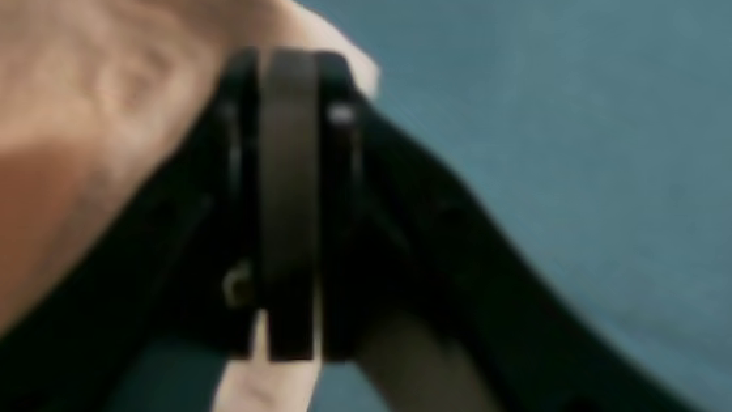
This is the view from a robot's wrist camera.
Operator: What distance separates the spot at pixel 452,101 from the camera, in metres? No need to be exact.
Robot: 0.23 m
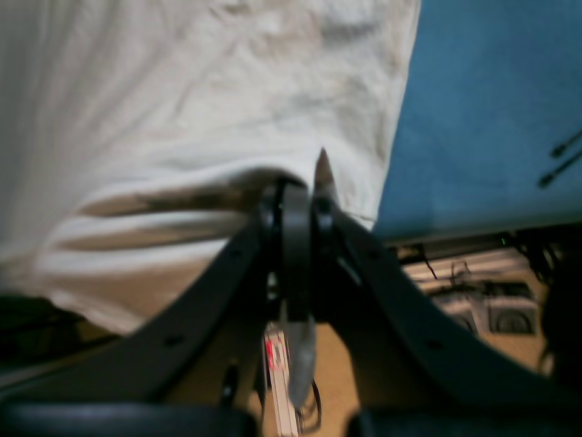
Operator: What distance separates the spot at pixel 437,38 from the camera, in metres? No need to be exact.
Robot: 0.20 m
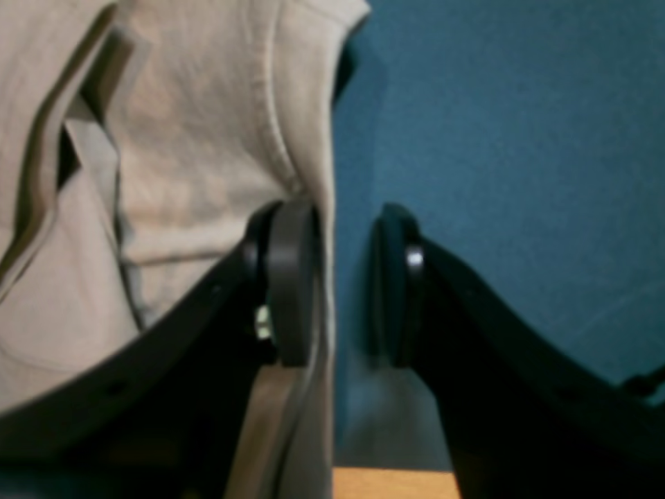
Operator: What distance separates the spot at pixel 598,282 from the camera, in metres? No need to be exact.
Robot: 0.10 m
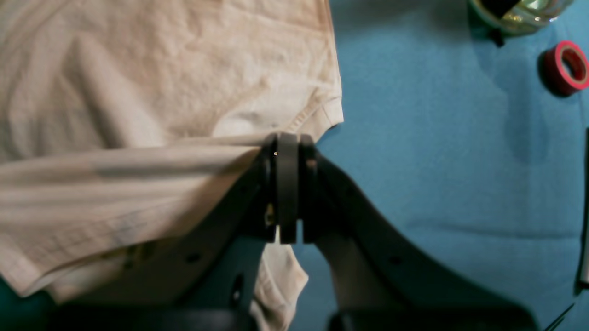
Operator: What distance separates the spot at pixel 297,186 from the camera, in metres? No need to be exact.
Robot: 0.09 m
